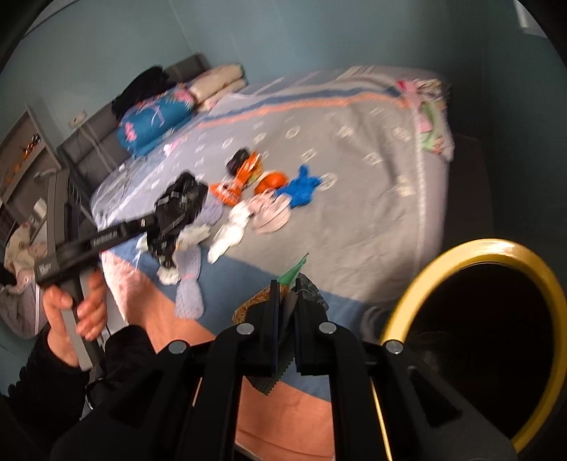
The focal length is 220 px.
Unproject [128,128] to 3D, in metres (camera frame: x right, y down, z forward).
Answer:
(-1.090, -0.706, 1.098)

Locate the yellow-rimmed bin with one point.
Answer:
(478, 248)

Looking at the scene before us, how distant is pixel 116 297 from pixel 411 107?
0.97m

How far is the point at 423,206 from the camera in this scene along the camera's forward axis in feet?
1.05

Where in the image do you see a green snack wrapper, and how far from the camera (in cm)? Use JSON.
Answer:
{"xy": [292, 275], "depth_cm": 13.9}

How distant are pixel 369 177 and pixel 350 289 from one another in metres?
0.23

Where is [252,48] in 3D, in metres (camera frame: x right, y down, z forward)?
(-0.306, -1.693, 1.487)

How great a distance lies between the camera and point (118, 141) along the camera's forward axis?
4.661 ft

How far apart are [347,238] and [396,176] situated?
15.8cm

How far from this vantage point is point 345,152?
1.544ft

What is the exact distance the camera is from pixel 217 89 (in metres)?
1.55

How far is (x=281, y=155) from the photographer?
0.55 m

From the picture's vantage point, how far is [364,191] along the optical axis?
0.38 metres

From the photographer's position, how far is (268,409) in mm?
193

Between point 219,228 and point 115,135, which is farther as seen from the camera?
point 115,135

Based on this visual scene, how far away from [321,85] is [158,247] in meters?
0.90

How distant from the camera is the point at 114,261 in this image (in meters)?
0.52

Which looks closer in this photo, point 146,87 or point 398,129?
point 398,129

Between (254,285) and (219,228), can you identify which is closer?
(254,285)
